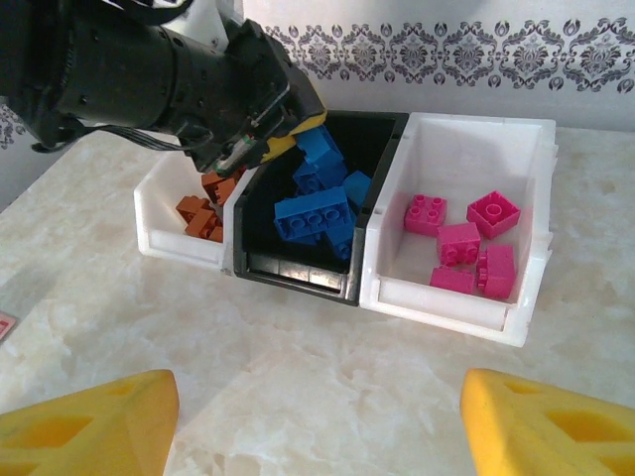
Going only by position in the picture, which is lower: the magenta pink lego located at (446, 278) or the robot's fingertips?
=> The robot's fingertips
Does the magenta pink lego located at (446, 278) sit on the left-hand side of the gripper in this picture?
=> No
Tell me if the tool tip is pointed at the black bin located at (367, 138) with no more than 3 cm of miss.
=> No
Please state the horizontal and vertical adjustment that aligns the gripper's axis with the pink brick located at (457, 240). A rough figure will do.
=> 12 cm to the right, then 7 cm down
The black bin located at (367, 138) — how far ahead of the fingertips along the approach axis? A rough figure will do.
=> 33 cm
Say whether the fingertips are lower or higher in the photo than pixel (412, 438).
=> Higher
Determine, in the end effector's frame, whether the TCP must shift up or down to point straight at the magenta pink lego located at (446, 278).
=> Down
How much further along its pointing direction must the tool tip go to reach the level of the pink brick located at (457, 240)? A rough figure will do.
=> 22 cm
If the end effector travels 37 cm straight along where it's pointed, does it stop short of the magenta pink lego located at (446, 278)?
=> No
